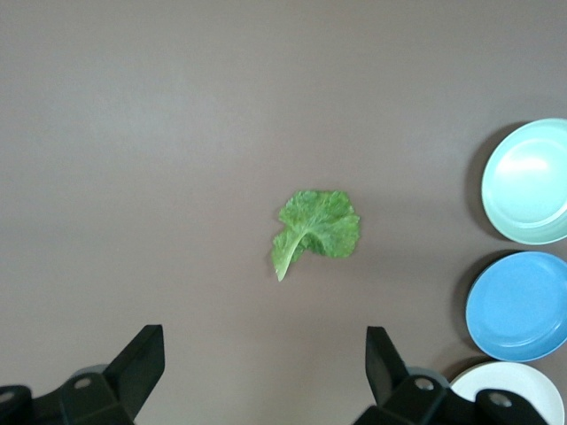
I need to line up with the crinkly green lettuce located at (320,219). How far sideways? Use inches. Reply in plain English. Centering the tool tip on the crinkly green lettuce located at (320,219) calls for a sideways translation of 2.5 inches to the right.
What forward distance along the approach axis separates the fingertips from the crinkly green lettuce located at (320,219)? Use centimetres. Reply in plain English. Looking down the gripper's axis, the fingertips are behind the crinkly green lettuce located at (320,219) by 39.0 centimetres.
